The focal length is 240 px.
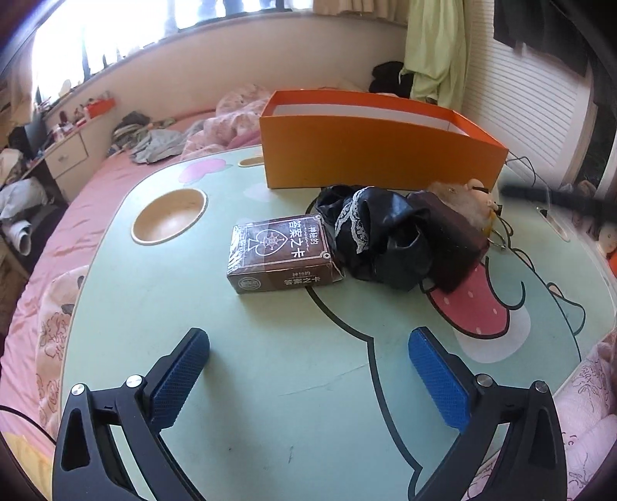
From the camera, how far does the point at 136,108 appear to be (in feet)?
3.085

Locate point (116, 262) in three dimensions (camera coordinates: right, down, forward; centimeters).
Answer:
(-15.9, 0.0, 14.9)

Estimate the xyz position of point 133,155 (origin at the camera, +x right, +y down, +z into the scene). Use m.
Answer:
(-0.828, -0.502, 0.807)

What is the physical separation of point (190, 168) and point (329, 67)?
1291mm

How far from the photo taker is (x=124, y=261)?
14.9 centimetres

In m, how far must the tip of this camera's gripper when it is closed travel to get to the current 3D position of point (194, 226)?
0.118

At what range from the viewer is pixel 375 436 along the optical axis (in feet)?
0.267

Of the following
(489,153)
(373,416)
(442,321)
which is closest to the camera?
(373,416)

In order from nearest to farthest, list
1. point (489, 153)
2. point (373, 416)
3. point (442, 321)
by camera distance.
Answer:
point (373, 416), point (442, 321), point (489, 153)

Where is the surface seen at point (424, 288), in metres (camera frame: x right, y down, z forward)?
(0.070, 0.016, 0.133)

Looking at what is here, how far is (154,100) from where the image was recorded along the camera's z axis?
954 millimetres

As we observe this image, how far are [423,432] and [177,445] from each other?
0.116 meters

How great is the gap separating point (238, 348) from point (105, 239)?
186 mm

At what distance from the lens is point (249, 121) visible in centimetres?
44.4

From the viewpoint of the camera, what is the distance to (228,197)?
196 mm

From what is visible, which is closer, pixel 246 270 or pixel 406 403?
pixel 406 403

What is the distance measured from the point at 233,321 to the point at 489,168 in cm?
26.0

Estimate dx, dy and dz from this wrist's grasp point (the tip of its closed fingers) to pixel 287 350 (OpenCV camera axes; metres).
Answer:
(-0.011, 0.008, -0.020)

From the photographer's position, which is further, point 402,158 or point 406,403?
point 402,158

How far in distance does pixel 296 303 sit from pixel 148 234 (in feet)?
0.487

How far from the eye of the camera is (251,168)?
0.231 meters

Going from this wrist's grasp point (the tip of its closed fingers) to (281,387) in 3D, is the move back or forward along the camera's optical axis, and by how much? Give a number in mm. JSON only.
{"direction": "back", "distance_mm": 32}

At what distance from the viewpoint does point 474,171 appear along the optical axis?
0.594 feet

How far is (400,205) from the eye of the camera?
0.109 m

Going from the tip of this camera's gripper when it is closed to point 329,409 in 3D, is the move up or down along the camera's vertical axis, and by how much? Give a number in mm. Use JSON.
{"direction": "down", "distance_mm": 31}

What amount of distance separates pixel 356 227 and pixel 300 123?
3.73 inches

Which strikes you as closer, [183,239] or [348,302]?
[348,302]
